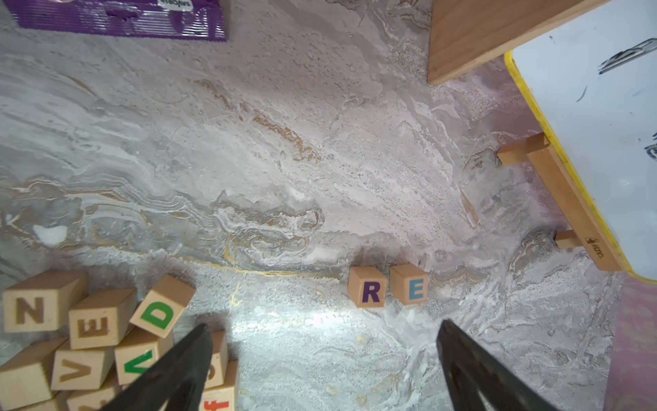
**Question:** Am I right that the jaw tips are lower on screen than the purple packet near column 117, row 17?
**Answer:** yes

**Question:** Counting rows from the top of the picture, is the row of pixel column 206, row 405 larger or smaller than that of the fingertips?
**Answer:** larger

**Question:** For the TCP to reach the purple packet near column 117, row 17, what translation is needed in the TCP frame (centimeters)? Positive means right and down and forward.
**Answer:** (-15.5, -12.5, +14.7)

